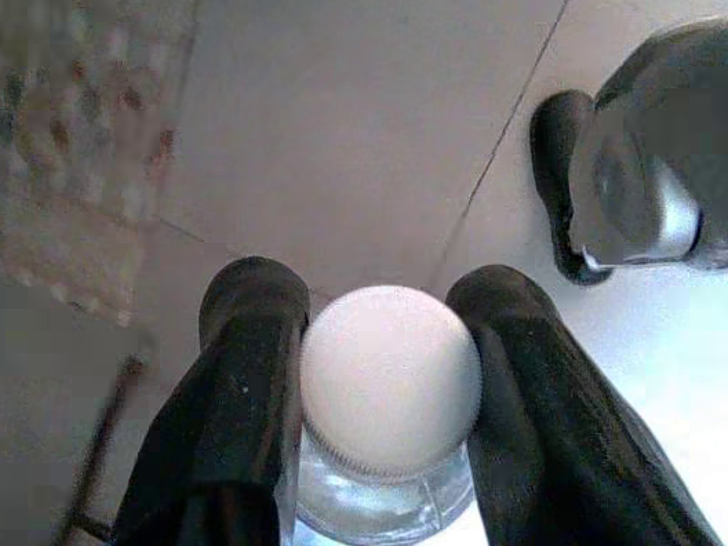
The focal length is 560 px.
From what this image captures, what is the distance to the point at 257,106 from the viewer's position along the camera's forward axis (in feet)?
2.011

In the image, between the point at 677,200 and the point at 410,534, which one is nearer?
the point at 410,534

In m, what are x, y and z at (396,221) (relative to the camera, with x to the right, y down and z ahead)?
(0.035, -0.058, 0.622)

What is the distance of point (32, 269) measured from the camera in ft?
2.476

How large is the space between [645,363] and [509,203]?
0.236m

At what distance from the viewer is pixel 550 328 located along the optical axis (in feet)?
0.243

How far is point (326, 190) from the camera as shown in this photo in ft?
2.053

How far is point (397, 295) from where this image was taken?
8.8cm

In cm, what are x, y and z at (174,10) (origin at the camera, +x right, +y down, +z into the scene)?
(-20.7, -28.7, 59.6)

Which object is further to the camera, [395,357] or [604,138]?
[604,138]

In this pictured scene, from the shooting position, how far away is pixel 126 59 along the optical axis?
2.048 ft

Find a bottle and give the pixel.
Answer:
(388, 487)

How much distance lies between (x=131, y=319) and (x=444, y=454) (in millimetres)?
743

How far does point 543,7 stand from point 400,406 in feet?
1.777

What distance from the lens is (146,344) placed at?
0.755 m

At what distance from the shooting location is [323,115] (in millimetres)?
600

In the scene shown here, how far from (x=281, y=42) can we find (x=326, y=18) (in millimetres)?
53

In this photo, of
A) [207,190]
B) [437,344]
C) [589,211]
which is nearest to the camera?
[437,344]
